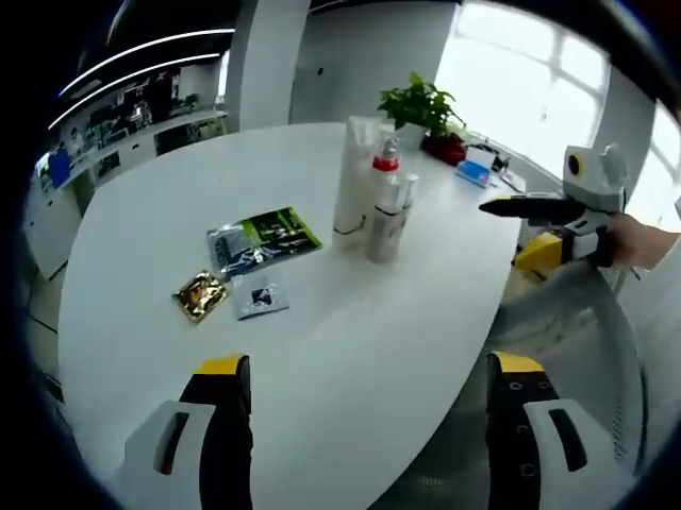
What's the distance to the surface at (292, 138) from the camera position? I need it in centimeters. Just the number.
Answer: 77.2
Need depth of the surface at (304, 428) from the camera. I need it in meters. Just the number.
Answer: 0.150
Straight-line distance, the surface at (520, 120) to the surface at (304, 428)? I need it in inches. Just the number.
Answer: 97.4
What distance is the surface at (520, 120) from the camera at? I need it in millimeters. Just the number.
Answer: 1408
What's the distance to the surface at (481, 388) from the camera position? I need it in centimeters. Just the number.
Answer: 19.7
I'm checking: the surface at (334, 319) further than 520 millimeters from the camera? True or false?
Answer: False.
